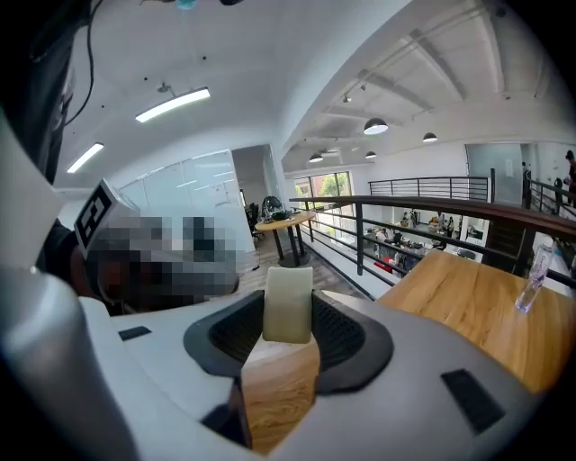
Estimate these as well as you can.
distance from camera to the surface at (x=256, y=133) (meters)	2.59
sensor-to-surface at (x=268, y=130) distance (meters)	2.65
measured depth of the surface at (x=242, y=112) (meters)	2.35
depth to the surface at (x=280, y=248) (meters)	2.39
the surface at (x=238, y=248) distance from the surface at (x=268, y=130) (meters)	2.76
